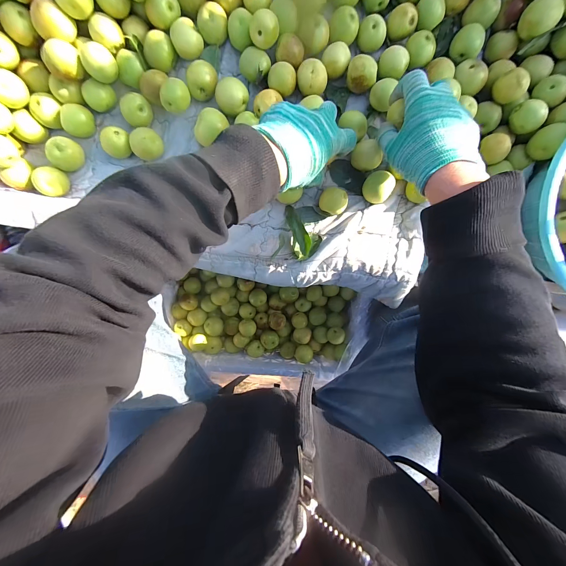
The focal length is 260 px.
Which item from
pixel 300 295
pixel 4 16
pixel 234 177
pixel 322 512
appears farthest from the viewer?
pixel 300 295

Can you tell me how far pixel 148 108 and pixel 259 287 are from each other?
13.19 inches

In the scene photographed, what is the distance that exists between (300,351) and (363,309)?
157mm

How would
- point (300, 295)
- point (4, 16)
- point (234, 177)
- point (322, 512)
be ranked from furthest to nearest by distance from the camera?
point (300, 295), point (4, 16), point (234, 177), point (322, 512)

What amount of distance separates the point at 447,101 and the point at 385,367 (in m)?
0.296

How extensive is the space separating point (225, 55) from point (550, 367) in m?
0.462

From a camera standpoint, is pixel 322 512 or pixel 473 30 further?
pixel 473 30

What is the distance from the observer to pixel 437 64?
1.046 ft

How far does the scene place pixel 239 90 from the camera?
31.0cm

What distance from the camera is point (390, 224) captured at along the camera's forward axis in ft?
1.203

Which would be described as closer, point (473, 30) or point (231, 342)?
point (473, 30)

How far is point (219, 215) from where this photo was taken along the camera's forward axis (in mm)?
207

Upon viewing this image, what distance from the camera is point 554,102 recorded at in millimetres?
316

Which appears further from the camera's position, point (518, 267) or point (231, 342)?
point (231, 342)

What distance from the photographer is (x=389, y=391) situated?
0.321 m

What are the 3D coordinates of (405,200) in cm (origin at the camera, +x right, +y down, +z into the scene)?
(17.0, -11.5, 36.6)

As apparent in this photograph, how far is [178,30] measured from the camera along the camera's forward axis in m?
0.303

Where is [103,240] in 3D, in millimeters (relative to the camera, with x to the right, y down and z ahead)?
(-118, -28, 172)

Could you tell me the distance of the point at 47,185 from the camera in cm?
32.7

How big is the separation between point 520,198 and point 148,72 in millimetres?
408

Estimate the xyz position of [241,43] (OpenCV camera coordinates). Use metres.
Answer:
(-0.050, -0.286, 0.314)

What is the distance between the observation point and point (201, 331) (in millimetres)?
555

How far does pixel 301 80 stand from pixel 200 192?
0.228 metres
